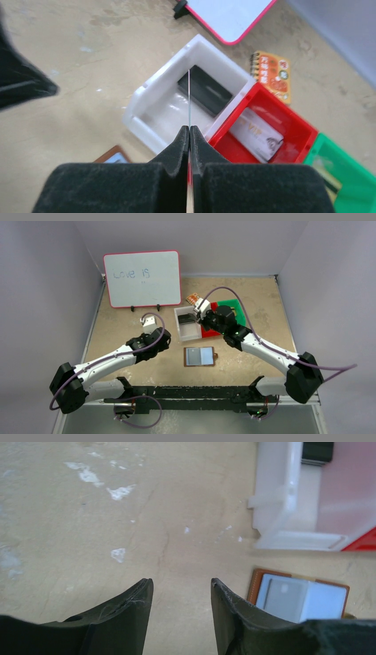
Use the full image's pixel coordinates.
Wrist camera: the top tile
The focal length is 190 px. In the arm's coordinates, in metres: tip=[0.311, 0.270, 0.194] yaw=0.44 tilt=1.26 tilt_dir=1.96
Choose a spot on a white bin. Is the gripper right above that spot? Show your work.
White bin: pixel (163, 71)
Going straight down, the gripper lands at: (173, 156)
Gap right in the picture ≈ -0.025 m
Gap up in the picture ≈ 0.110 m
Picture right, in the arm's axes = (cos(yaw), sin(yaw)) = (cos(0.44), sin(0.44)) = (0.905, 0.426)
Picture up, in the arm's axes = (-sin(yaw), cos(yaw)) = (-0.426, 0.905)
Move = gap right · picture right + gap up · picture up = -0.025 · (0.905, 0.426) + 0.110 · (-0.426, 0.905) = (-0.069, 0.089) m
Target = tip + move = (0.311, 0.270) + (-0.069, 0.089) = (0.242, 0.359) m
Distance to move = √((-0.069)² + 0.089²) = 0.113 m
Lined up (within 0.02 m)? 0.113 ≥ 0.02, so no
